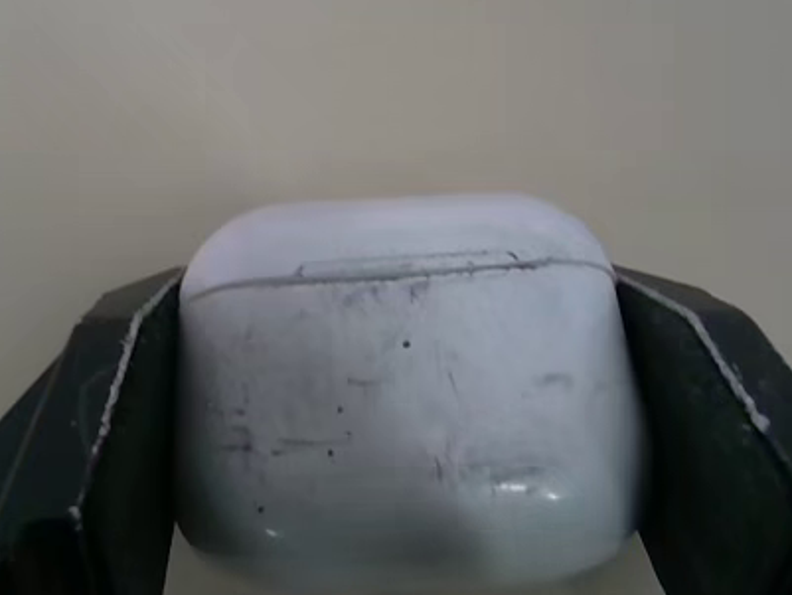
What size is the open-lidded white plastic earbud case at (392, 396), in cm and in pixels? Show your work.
Real span ≈ 4.6 cm
Opposite edges: (181, 406), (634, 385)
Span in the image = √((634 - 181)² + (406 - 385)²) = 453 px
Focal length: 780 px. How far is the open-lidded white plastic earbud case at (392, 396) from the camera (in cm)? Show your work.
Depth = focal length × real span / span in the image = 780 × 4.6 / 453 = 7.9 cm
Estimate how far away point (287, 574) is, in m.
0.07
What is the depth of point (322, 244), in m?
0.08
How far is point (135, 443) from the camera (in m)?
0.07
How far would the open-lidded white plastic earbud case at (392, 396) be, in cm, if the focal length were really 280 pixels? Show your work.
Depth = focal length × real span / span in the image = 280 × 4.6 / 453 = 2.8 cm
